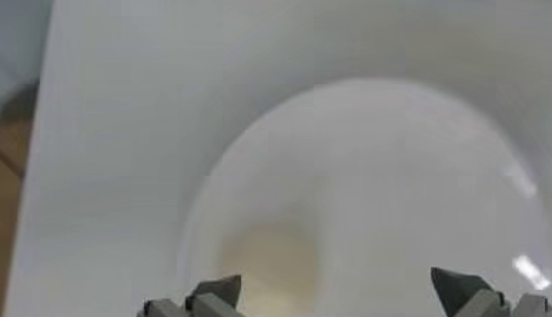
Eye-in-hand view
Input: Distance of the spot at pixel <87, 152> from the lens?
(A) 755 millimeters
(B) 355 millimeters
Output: (B) 355 millimeters
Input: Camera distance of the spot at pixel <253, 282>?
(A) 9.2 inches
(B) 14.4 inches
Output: (B) 14.4 inches
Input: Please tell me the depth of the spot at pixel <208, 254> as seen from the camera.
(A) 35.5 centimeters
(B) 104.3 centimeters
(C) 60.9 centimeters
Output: (A) 35.5 centimeters
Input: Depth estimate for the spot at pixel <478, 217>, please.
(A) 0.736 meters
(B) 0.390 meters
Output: (B) 0.390 meters
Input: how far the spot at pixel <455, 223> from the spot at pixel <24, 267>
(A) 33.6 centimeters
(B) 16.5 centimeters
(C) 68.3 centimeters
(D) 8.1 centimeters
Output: (A) 33.6 centimeters
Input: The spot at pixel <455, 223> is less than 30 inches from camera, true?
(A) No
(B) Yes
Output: (B) Yes
